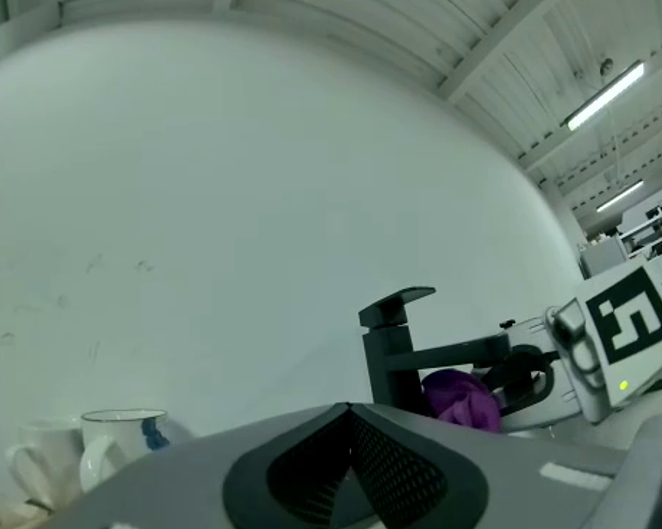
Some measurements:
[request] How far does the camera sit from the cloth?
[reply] about 14.4 cm
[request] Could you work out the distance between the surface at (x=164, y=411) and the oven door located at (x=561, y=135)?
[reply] no oven door in this image
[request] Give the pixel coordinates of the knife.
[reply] not found
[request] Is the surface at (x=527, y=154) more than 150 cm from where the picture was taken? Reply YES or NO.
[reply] YES
